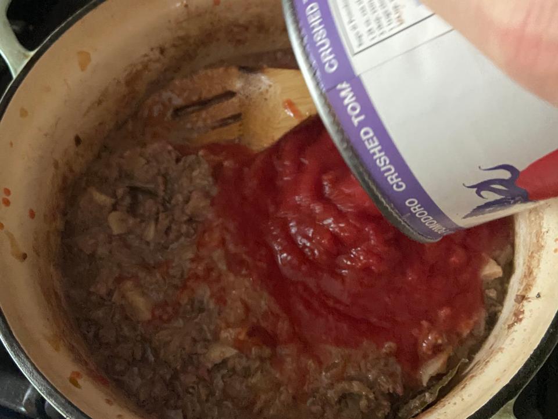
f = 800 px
the spot at (336,129) camera distance ... 27.1 centimeters.
the slotted wooden spoon at (231,106) range from camera ... 38.1 centimeters.
the spot at (185,155) to the slotted wooden spoon at (231,106) straight line ... 3.2 centimeters.
camera depth of the spot at (185,155) ... 37.4 centimeters.
the spot at (276,279) distance from viewpoint ... 35.2 centimeters.
